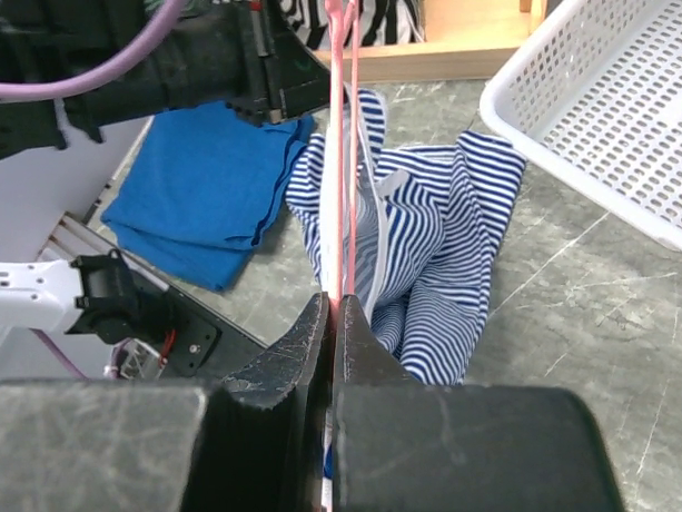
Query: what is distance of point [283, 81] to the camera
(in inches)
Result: About 12.7 inches.
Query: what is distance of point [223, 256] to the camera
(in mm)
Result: About 580 millimeters.
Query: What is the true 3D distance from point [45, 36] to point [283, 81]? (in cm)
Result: About 14.7 centimeters.
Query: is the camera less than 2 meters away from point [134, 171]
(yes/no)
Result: Yes.
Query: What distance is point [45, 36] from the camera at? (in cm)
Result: About 23.0 centimeters.
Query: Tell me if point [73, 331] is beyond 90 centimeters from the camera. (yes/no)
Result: No.
